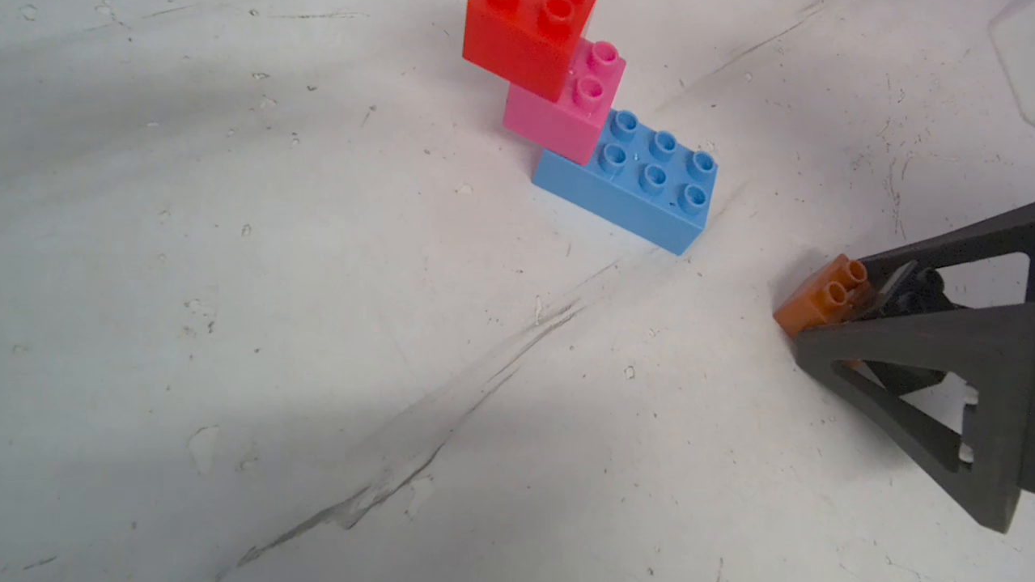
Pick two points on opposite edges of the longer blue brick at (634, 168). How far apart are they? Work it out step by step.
Physical size ~ 3.5 cm
Edge pixels: (609, 220), (653, 131)
Size in the image = sqrt((653 - 609)**2 + (220 - 131)**2) = 99 px
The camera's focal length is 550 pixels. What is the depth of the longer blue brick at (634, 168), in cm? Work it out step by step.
Depth = focal length * physical size / size in the image = 550 * 3.5 / 99 = 19.4 cm
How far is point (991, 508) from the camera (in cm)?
16.1
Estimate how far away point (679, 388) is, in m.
0.19
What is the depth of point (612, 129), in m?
0.20
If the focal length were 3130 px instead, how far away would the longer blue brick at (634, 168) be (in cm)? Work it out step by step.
Depth = focal length * physical size / size in the image = 3130 * 3.5 / 99 = 110.7 cm
